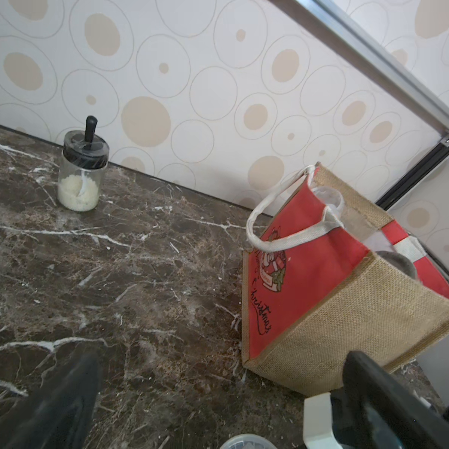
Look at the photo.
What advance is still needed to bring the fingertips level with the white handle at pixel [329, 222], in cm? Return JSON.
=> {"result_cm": 21.2}
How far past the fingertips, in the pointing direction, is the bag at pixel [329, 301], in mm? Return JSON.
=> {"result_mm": 163}
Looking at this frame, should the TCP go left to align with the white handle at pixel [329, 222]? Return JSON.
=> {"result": false}
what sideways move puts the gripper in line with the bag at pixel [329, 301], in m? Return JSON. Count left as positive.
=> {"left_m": -0.129}
